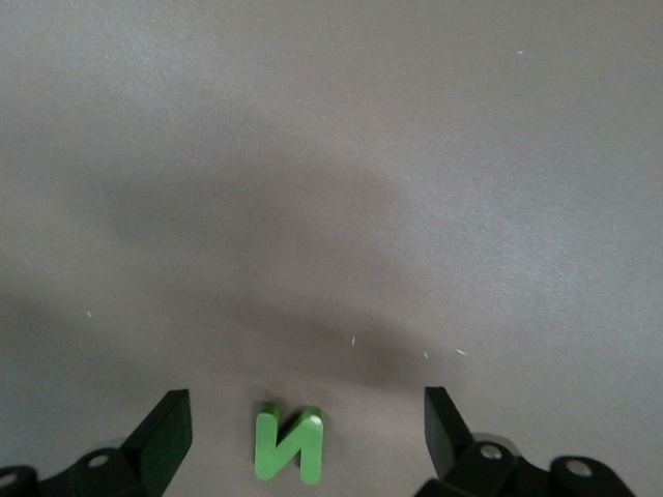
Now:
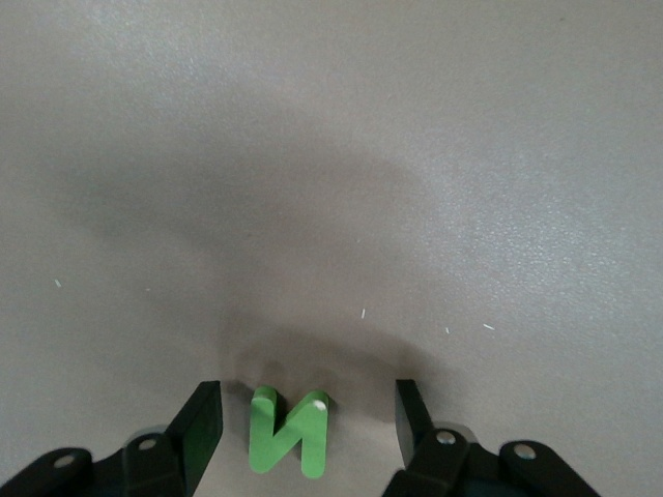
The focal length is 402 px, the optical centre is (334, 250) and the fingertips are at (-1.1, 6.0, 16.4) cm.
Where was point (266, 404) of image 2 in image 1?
[270, 419]
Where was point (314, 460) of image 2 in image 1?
[311, 468]
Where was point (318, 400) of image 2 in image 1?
[315, 416]
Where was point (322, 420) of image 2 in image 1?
[318, 434]
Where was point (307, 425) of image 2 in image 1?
[305, 437]
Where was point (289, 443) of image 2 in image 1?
[290, 454]
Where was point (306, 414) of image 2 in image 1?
[304, 428]
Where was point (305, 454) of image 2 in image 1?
[303, 463]
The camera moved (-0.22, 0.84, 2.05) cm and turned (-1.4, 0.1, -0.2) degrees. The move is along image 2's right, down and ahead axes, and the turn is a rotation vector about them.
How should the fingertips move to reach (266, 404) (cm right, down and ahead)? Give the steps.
Same point in image 1: (270, 419)
Lens distortion: small
Without the rotation = (270, 419) rotated by (1.4, -0.1, 0.2) degrees = (269, 407)
Shift in x = 269 − 266 = 3 px, too small to triangulate
Estimated depth ≈ 14.9 cm
Right of the camera = (x − centre x) × depth ÷ focal length = (266 − 334) × 14.9 ÷ 402 = -2.5 cm
Down from the camera = (y − centre y) × depth ÷ focal length = (404 − 250) × 14.9 ÷ 402 = 5.7 cm
Offset = (right, down, depth) − fingertips = (-2.5, 5.7, 14.9) − (-1.1, 6.0, 16.4) = (-1.4, -0.3, -1.5) cm
Between the fingers? yes
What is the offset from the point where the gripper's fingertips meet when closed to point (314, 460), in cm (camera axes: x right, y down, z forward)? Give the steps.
Same point in image 1: (311, 468)
Lens distortion: small
Without the rotation = (311, 468) rotated by (1.4, -0.1, 0.2) degrees = (310, 455)
Shift in y = 455 − 460 = -5 px, too small to triangulate
Estimated depth ≈ 15.2 cm
Right of the camera = (x − centre x) × depth ÷ focal length = (314 − 334) × 15.2 ÷ 402 = -0.8 cm
Down from the camera = (y − centre y) × depth ÷ focal length = (460 − 250) × 15.2 ÷ 402 = 7.9 cm
Offset = (right, down, depth) − fingertips = (-0.8, 7.9, 15.2) − (-1.1, 6.0, 16.4) = (0.3, 1.9, -1.2) cm
Between the fingers? no
